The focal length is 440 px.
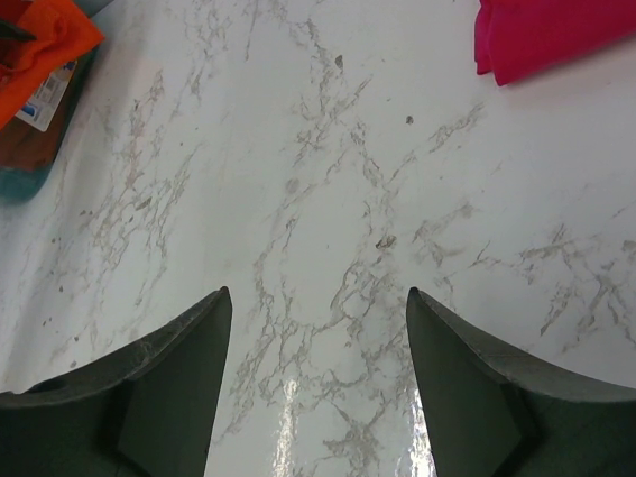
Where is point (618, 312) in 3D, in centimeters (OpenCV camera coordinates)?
(12.9, 3.2, 18.4)

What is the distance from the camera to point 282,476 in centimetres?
25.1

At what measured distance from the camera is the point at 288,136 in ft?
1.138

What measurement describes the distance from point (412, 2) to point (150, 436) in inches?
13.00

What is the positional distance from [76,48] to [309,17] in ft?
1.253

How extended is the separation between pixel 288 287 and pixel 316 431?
0.302ft

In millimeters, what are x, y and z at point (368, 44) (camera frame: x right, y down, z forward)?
(38, -146, 329)

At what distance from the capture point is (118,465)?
6.9 cm

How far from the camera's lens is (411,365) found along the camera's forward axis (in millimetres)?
229

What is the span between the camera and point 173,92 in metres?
0.484

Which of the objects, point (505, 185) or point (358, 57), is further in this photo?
point (358, 57)

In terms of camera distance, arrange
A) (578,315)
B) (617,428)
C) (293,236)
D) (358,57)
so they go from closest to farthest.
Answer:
1. (617,428)
2. (578,315)
3. (293,236)
4. (358,57)

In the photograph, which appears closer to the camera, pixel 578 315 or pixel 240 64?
pixel 578 315

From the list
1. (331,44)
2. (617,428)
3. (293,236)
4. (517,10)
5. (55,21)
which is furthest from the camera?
(55,21)

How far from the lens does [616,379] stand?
0.177 metres

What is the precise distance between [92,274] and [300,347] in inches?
11.39

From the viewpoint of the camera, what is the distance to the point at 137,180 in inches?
18.36

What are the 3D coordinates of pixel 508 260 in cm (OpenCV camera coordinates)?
(9.6, 1.1, 21.8)

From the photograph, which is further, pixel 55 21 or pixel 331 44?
pixel 55 21

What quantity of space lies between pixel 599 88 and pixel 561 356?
137 millimetres

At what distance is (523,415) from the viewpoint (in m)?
0.064

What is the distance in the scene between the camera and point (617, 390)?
71mm

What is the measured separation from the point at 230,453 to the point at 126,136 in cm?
39.0
